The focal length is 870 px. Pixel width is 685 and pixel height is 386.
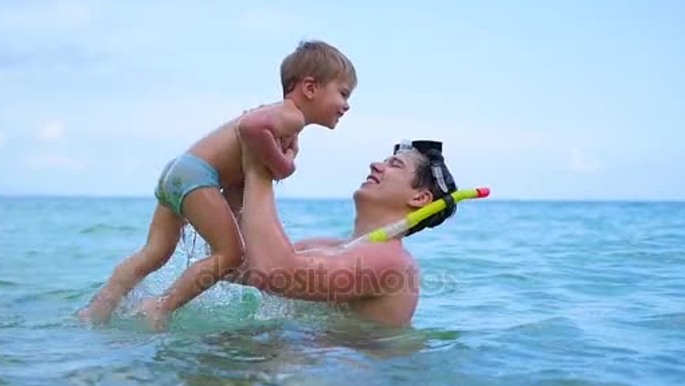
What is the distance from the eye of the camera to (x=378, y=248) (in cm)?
430

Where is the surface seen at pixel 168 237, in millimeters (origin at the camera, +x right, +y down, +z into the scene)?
(-969, 247, 4838)

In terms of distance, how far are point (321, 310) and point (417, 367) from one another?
92 cm

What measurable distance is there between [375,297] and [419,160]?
76 centimetres

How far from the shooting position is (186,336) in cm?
439

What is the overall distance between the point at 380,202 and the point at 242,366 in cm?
123

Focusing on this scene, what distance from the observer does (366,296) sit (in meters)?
4.39

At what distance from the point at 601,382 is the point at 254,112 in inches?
78.7

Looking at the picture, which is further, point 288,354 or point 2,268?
point 2,268

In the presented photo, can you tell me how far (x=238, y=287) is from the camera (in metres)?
5.74

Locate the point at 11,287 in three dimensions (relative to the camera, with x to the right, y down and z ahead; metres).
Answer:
(-2.76, 0.78, 7.22)

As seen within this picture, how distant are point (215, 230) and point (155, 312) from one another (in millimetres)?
572

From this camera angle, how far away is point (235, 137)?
4402 millimetres

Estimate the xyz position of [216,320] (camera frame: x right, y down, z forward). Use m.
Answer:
(-0.71, 0.73, 4.95)

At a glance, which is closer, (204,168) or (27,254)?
(204,168)

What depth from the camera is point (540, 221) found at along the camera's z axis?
22.4m

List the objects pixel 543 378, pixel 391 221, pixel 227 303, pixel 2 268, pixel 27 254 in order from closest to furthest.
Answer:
pixel 543 378
pixel 391 221
pixel 227 303
pixel 2 268
pixel 27 254

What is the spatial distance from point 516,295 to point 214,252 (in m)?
3.03

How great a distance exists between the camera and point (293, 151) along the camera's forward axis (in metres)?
4.32

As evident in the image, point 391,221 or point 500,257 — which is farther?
point 500,257

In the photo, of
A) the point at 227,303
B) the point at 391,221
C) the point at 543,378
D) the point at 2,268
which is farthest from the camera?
the point at 2,268

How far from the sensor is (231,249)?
439cm

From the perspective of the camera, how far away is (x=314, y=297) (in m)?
4.32
